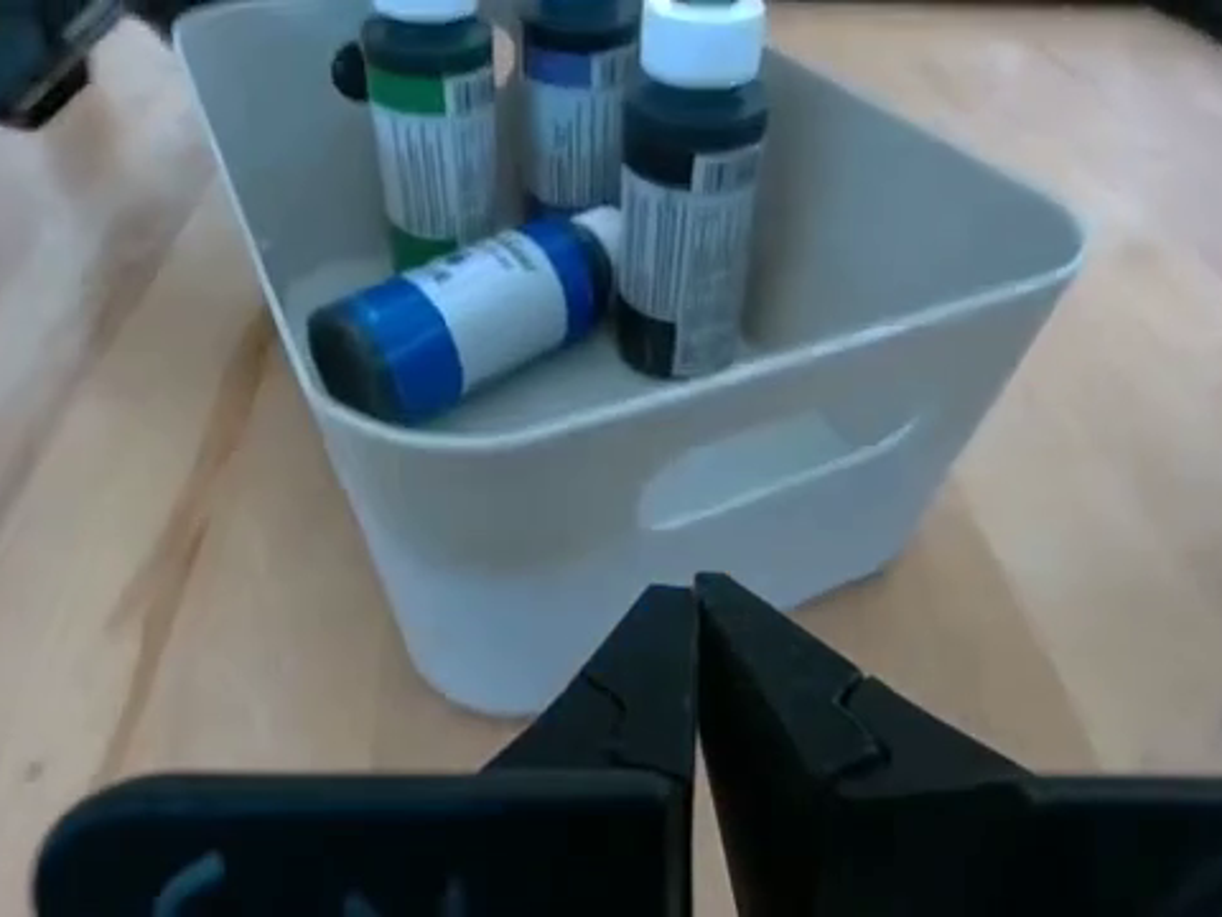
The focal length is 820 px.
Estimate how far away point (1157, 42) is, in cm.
49.2
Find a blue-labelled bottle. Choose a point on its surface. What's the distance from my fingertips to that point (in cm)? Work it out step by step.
Where the fingertips would meet: at (691, 601), depth ≈ 10.9 cm
Blue-labelled bottle: at (482, 309), depth ≈ 20.5 cm
Ahead = object depth − fingertip depth = 20.5 − 10.9 = 9.6 cm
Right of the fingertips ≈ -4.3 cm
Down from the fingertips ≈ -5.6 cm
Total distance = √(ahead² + right² + down²) = √(9.6² + (-4.3)² + (-5.6)²) = 11.9 cm
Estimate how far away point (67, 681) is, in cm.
16.2
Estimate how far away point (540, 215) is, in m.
0.25
